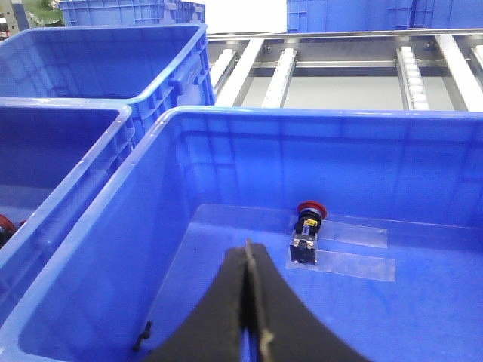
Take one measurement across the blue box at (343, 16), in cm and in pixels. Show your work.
Actual span ≈ 41.6 cm
Opposite edges: (287, 16), (410, 16)
Apparent span = 410 - 287 = 123 px
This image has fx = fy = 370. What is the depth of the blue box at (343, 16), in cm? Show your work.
Depth = focal length · actual span / apparent span = 370 · 41.6 / 123 = 125.1 cm
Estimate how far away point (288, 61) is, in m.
0.984
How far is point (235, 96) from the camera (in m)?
0.801
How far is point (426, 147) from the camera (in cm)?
41.4
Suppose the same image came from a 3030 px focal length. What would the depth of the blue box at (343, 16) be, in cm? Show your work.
Depth = focal length · actual span / apparent span = 3030 · 41.6 / 123 = 1024.8 cm
